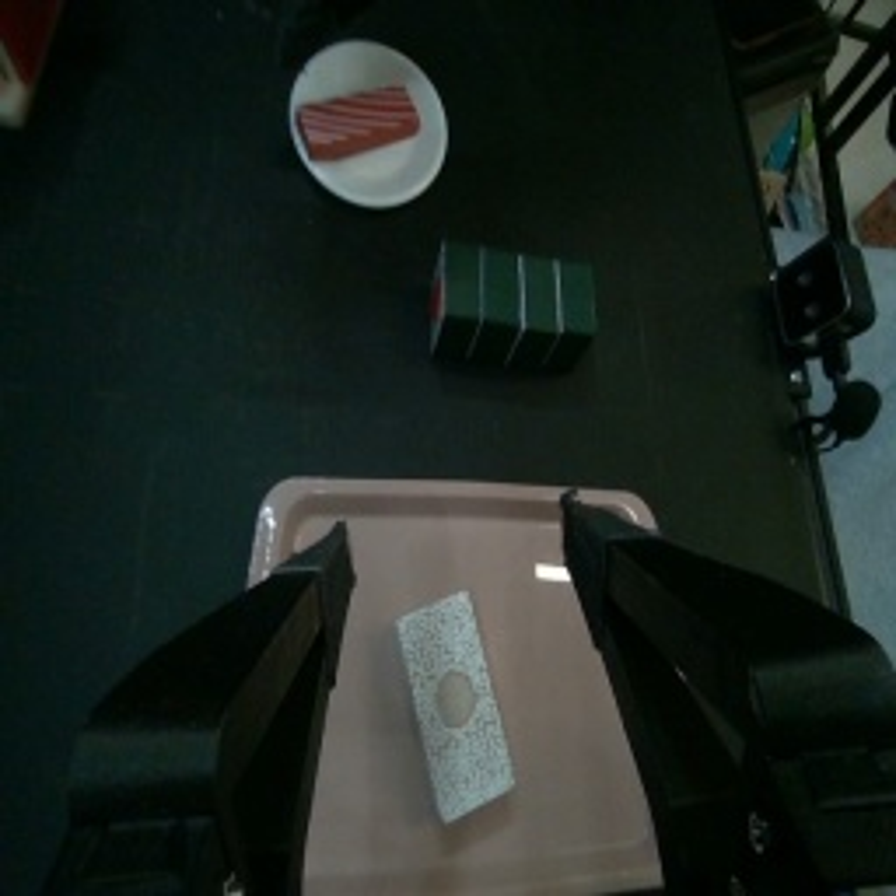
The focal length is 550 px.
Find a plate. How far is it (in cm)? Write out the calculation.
Position in the image: (400, 173)
Edge pixels: (315, 175), (419, 71)
Span in pixels = √((419 − 315)² + (175 − 71)²) = 147 px
Actual span ≈ 9.4 cm
Depth = focal length × actual span / span in pixels = 550 × 9.4 / 147 = 35.2 cm
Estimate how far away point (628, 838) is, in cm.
27.8
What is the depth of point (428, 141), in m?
0.349
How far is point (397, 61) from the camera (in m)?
0.355
